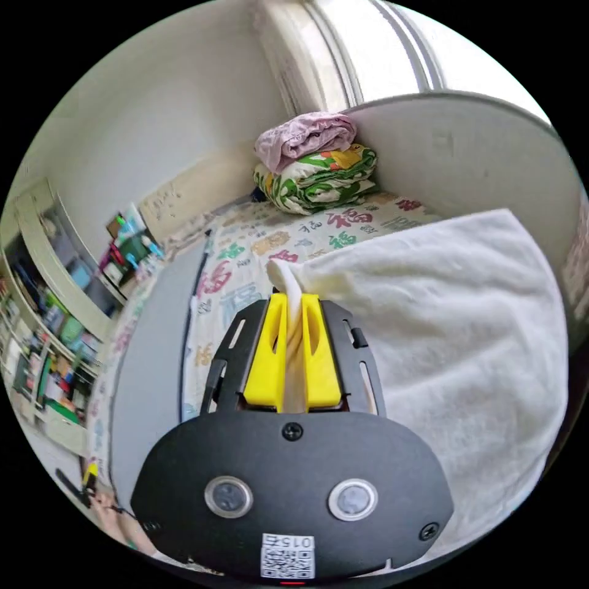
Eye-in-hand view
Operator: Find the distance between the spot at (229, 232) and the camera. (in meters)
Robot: 1.351
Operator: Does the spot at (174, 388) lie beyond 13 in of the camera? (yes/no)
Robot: yes
